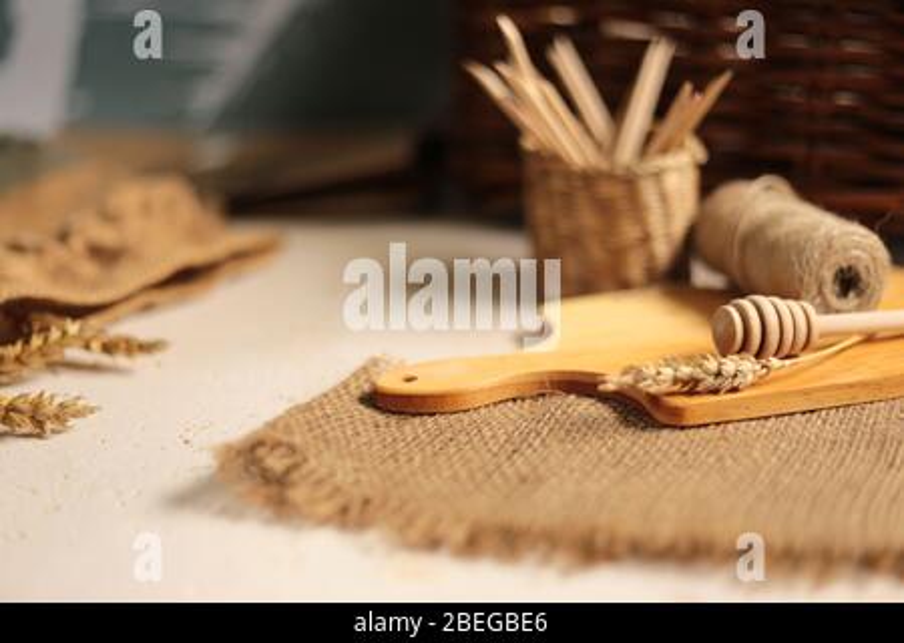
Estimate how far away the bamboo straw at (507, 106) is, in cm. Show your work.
Edges: (475, 62), (548, 150)
True size: about 7.9 cm
Size in pixels = sqrt((548 - 475)^2 + (150 - 62)^2) = 114 px
Focal length: about 1250 px
Distance = focal length * true size / size in pixels = 1250 * 7.9 / 114 = 86.6 cm
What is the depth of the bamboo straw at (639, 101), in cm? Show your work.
Edges: (664, 37), (622, 164)
True size: about 9.5 cm
Size in pixels = sqrt((664 - 622)^2 + (164 - 37)^2) = 134 px
Distance = focal length * true size / size in pixels = 1250 * 9.5 / 134 = 88.6 cm
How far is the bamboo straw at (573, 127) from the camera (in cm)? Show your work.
Edges: (543, 81), (598, 163)
True size: about 7.0 cm
Size in pixels = sqrt((598 - 543)^2 + (163 - 81)^2) = 99 px
Distance = focal length * true size / size in pixels = 1250 * 7.0 / 99 = 88.4 cm
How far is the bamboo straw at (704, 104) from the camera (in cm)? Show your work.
Edges: (726, 70), (667, 149)
True size: about 6.6 cm
Size in pixels = sqrt((726 - 667)^2 + (149 - 70)^2) = 99 px
Distance = focal length * true size / size in pixels = 1250 * 6.6 / 99 = 83.3 cm
